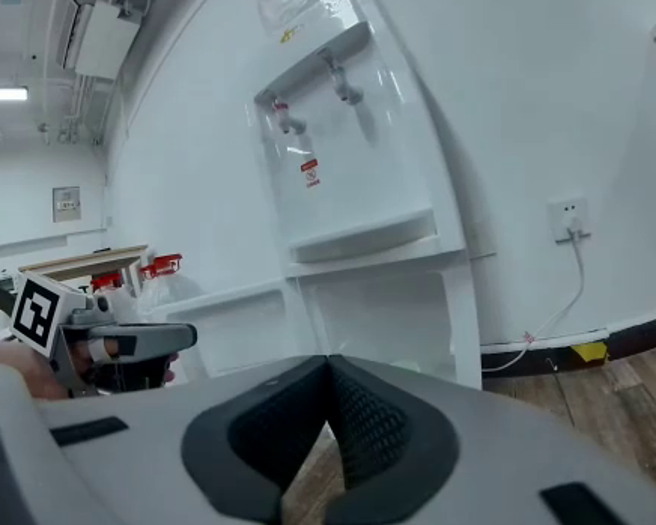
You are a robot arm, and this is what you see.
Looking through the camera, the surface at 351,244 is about 29.3 cm away.
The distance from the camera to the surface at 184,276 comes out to 82.1 cm.
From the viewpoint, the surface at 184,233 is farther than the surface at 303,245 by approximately 86.0 cm.
